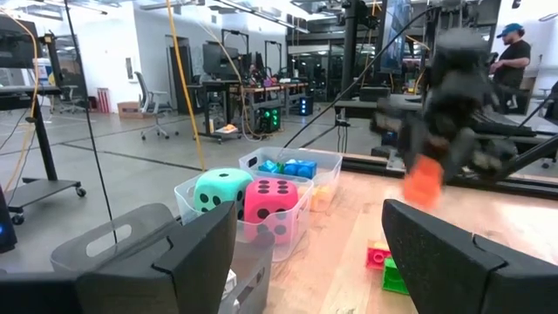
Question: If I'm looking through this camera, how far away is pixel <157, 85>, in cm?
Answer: 574 centimeters

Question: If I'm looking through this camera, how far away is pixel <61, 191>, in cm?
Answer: 253 centimeters

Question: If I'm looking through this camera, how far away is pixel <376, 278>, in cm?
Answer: 37 centimeters

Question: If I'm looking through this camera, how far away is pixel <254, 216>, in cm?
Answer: 42 centimeters

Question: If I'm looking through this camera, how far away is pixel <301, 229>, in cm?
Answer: 45 centimeters

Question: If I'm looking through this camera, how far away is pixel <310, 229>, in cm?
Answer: 48 centimeters

